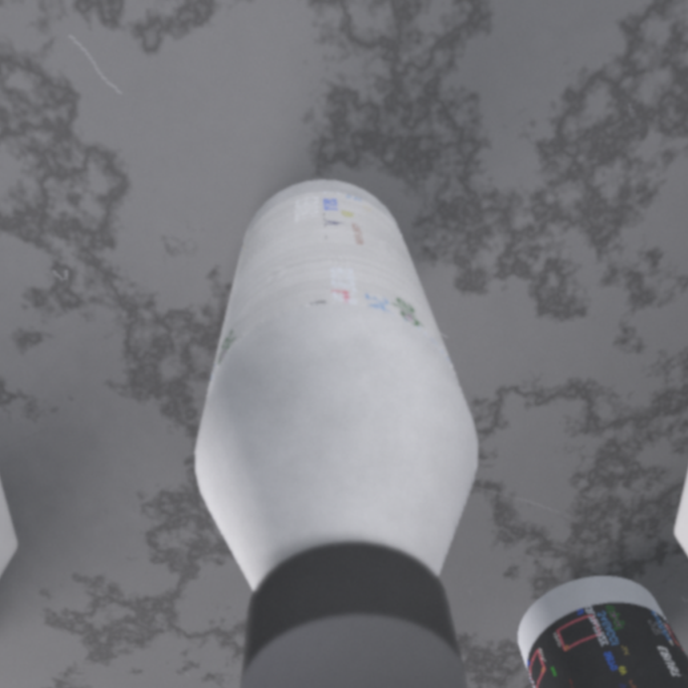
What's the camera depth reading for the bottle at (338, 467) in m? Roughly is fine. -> About 0.11 m.
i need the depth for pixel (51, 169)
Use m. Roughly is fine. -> About 0.22 m.
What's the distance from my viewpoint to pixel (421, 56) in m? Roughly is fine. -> About 0.21 m.
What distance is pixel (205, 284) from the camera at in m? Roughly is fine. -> About 0.24 m.
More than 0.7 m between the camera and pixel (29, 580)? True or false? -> False.
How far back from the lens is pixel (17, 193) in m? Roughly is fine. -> About 0.22 m.
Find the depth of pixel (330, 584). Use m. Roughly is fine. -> About 0.09 m.
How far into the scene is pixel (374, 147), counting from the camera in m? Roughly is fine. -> About 0.22 m.
